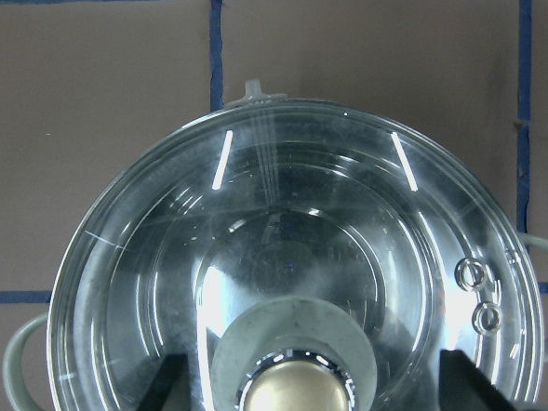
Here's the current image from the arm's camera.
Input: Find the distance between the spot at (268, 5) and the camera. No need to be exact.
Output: 335 mm
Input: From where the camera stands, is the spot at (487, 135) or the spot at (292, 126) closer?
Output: the spot at (292, 126)
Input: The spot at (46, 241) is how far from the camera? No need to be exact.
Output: 349 mm
